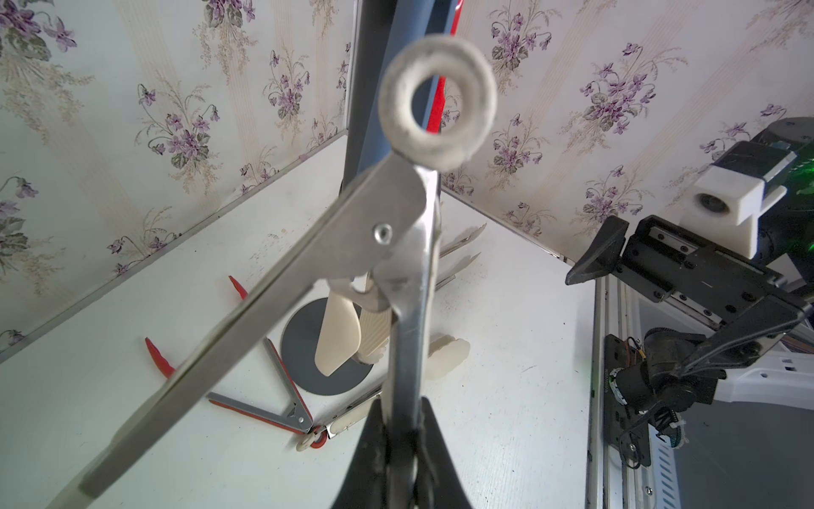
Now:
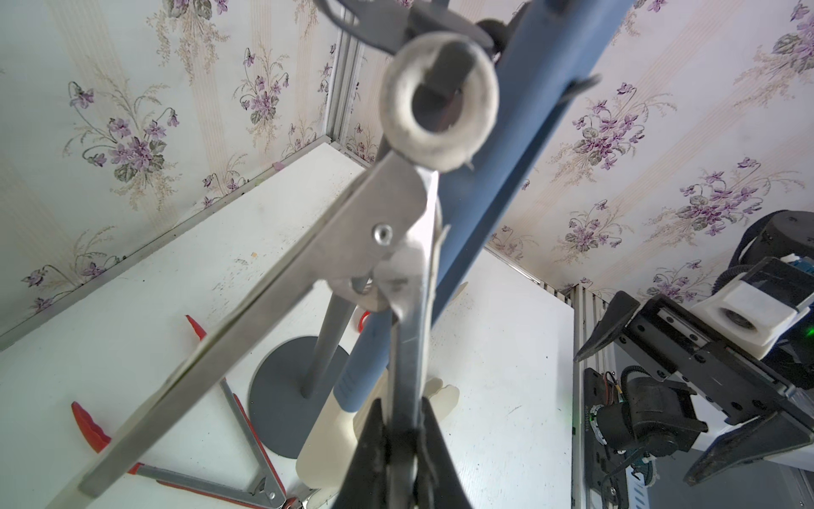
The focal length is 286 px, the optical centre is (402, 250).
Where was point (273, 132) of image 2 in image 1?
[298, 127]
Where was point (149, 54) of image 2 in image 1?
[195, 59]
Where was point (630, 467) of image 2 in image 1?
[653, 428]
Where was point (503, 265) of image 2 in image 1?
[520, 240]
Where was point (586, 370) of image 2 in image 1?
[608, 337]
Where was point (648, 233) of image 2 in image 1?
[670, 197]
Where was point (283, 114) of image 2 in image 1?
[306, 109]
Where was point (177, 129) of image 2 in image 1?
[218, 123]
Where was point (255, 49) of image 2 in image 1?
[279, 51]
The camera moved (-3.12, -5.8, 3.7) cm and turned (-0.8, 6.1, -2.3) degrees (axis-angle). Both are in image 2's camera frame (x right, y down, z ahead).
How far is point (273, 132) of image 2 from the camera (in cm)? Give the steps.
Same point in image 1: (298, 127)
Lens distortion: small
Without the rotation = (298, 127) rotated by (0.8, -6.1, 2.3) degrees = (267, 112)
Disparity in y = 112 − 132 = -20 px
Pixels from centre = 112 − 250 = -138 px
Depth = (focal length × move down − pixels from centre × move ahead) ÷ disparity = (286 × (-5.8) − (-138) × 3.7) ÷ (-20) = (-1658.8 − (-510.6)) ÷ (-20) = -1148.2 ÷ (-20) = 57.4 cm
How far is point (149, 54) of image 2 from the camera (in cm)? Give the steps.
Same point in image 1: (195, 59)
Lens distortion: small, but non-square pixels can throw off triangulation
Depth by eye ≈ 32.6 cm
